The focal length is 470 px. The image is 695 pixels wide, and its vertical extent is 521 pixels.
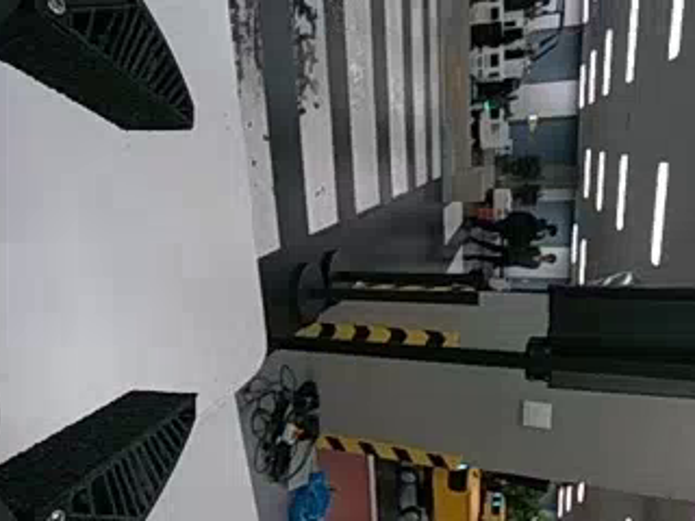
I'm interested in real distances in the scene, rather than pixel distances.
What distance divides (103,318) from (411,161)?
4.434m

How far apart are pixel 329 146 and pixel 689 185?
4.009 metres

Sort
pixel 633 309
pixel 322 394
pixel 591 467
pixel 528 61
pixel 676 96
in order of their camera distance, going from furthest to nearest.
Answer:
pixel 528 61 > pixel 676 96 > pixel 322 394 > pixel 591 467 > pixel 633 309

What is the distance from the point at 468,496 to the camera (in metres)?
4.260

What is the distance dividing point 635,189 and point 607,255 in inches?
83.26

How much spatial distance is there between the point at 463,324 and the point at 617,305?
1.133m

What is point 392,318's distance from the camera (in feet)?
8.474

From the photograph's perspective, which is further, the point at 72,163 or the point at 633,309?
the point at 633,309

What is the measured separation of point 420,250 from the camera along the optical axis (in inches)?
203.31

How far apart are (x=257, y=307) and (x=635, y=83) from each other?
8255 mm

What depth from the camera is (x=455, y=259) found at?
25.538 feet

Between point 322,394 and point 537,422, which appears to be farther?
point 322,394

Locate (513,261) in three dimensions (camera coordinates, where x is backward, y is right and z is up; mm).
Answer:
(-9324, 3347, -20)

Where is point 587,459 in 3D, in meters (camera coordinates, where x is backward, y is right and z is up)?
(-2.120, 1.112, -0.922)

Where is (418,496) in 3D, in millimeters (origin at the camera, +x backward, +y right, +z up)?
(-4620, 701, -2330)

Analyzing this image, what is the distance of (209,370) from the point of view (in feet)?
1.802

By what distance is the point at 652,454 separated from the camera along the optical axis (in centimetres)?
202.1

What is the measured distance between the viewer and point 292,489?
232.6 centimetres

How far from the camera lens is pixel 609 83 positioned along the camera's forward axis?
8730mm

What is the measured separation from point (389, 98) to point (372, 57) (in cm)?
49.1

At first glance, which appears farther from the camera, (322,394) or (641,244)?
(641,244)

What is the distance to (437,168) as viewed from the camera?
591.0 cm

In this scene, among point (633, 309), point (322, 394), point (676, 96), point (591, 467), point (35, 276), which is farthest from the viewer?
point (676, 96)
